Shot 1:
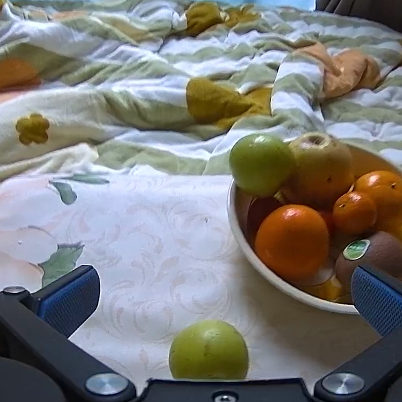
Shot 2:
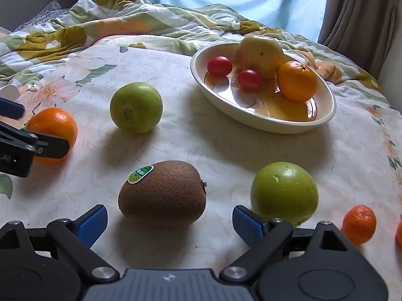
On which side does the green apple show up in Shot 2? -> left
